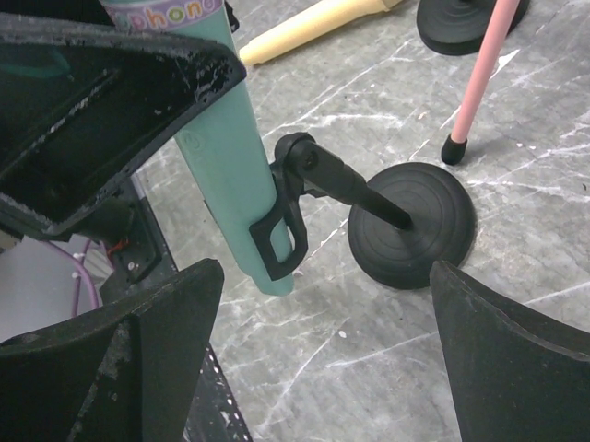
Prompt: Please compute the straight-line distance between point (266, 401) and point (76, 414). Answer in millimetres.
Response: ~341 mm

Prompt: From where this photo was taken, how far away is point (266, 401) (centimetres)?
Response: That's 38.6 cm.

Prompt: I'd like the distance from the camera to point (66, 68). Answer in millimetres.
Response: It's 119 mm away.

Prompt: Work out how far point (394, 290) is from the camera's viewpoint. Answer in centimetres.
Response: 34.6 cm.

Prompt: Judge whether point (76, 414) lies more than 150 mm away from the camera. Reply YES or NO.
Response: NO.

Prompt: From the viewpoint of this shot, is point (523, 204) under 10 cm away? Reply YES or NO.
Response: NO.

